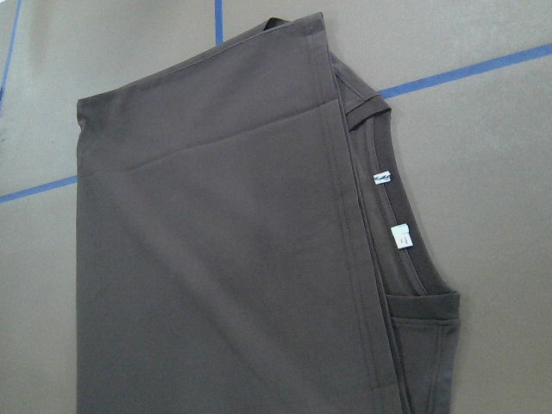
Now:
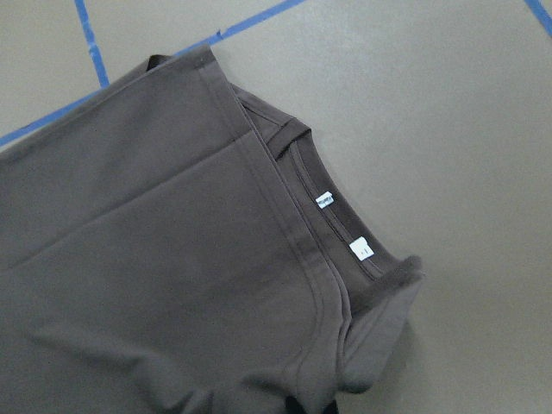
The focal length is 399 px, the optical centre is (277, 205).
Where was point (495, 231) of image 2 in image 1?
out of view
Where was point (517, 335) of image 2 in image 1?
out of view
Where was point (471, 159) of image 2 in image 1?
out of view
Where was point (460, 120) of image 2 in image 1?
out of view
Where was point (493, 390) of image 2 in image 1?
out of view
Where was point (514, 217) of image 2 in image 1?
out of view
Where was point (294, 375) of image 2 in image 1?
out of view
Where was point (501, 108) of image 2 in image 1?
out of view
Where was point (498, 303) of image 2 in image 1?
out of view
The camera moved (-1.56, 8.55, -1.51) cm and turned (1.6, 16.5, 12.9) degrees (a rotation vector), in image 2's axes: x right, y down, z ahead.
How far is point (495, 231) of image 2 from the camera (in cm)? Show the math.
In image 1: out of view, so can't triangulate
Depth ≈ 30.9 cm
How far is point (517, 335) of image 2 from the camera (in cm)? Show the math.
In image 1: out of view, so can't triangulate
Depth ≈ 28.9 cm
